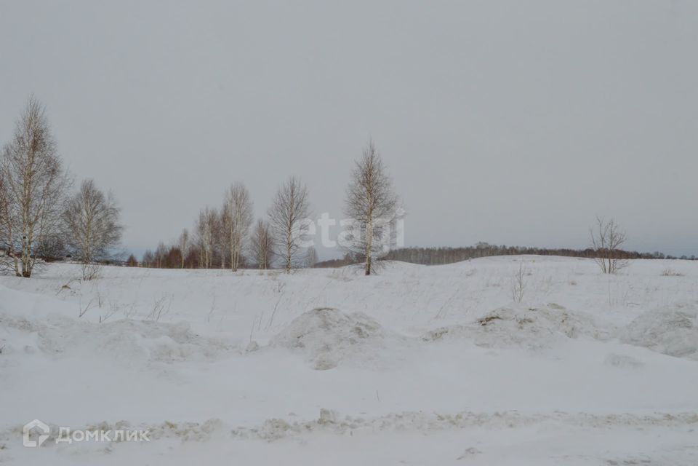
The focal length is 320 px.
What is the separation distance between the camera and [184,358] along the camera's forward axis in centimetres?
411

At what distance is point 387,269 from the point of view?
23438mm

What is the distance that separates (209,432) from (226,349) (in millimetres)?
2043

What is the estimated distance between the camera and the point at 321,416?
291cm

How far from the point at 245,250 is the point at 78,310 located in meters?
33.2

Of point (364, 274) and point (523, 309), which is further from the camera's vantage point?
point (364, 274)

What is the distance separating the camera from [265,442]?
258 centimetres

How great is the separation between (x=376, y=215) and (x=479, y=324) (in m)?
14.5

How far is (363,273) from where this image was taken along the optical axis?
65.5 feet

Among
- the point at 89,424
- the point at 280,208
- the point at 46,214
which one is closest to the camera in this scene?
the point at 89,424

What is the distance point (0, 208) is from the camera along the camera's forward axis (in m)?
12.8

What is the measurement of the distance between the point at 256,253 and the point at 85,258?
1911 centimetres

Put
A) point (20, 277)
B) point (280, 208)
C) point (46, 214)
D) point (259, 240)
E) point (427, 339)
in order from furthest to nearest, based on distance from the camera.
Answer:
point (259, 240)
point (280, 208)
point (46, 214)
point (20, 277)
point (427, 339)

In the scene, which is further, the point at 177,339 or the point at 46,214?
the point at 46,214

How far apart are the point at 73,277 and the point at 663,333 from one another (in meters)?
20.2

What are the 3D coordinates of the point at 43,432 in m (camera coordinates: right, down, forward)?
(-2.39, 1.56, 2.52)

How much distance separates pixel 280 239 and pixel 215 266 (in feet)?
98.1

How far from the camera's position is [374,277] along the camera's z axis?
14.6 meters

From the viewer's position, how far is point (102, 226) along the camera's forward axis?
27781mm

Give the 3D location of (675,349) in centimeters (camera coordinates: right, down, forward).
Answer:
(477, 169, 470)

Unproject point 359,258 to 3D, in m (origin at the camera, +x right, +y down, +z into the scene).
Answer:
(0.66, 1.63, 20.31)

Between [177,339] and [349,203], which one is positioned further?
[349,203]

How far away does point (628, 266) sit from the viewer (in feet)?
68.4
